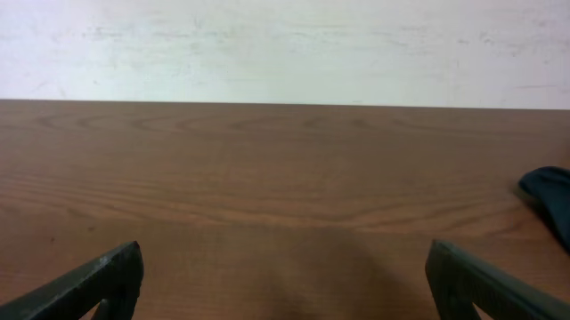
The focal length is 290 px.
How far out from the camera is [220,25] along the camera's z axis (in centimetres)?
55.0

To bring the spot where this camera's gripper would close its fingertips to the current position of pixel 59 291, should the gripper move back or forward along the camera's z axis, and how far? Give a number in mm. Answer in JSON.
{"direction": "back", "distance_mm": 32}

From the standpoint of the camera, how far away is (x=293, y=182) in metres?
0.40

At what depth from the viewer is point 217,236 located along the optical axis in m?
0.32

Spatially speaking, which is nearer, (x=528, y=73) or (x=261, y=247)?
(x=261, y=247)

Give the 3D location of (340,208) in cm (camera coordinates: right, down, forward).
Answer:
(7.1, 6.1, 35.2)

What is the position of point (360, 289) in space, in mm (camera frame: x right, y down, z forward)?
(71, 120, 263)

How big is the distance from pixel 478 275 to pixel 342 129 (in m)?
0.46

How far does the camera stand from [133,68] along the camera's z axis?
613 millimetres

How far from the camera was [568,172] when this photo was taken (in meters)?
0.32

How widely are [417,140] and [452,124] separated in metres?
0.10

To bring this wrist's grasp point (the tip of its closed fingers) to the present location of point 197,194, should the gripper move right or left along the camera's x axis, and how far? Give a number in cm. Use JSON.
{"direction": "left", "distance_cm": 11.1}

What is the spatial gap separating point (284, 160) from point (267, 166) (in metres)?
0.03

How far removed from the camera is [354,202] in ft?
1.18

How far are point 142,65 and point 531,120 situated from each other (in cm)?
78.0

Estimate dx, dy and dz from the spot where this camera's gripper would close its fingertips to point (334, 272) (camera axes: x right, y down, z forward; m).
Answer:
(0.050, 0.075, 0.184)

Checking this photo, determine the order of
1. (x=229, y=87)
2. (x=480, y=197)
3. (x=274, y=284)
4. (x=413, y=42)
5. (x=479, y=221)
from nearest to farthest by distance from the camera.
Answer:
(x=274, y=284) < (x=479, y=221) < (x=480, y=197) < (x=413, y=42) < (x=229, y=87)

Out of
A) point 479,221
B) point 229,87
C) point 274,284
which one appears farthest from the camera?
point 229,87

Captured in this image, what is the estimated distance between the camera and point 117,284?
0.267 feet

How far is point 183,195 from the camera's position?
376 mm

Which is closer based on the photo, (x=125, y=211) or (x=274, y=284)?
(x=274, y=284)

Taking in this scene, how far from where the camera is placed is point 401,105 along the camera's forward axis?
602mm

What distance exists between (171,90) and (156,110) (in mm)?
63

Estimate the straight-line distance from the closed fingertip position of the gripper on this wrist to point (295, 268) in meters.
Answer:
0.20

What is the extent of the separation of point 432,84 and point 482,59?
0.307 ft

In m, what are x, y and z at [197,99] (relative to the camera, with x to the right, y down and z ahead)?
(-0.188, -0.132, 0.638)

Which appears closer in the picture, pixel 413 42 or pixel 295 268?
pixel 295 268
